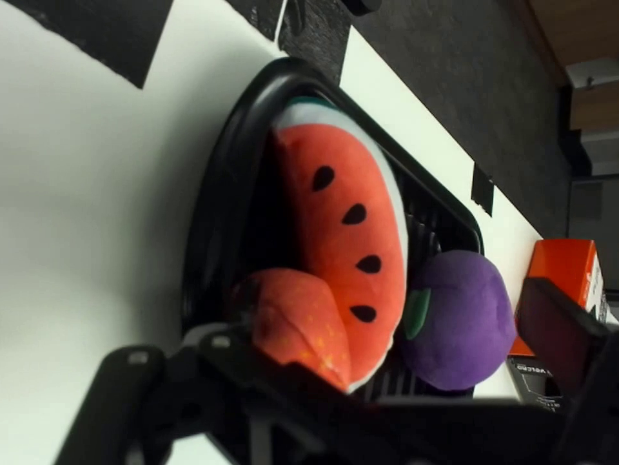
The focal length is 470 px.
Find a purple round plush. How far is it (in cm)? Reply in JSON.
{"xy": [456, 351], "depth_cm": 26.3}
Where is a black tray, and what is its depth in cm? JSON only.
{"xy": [253, 239], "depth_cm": 20.2}
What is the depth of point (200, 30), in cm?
19.0
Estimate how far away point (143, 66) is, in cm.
17.1
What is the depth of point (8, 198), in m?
0.14
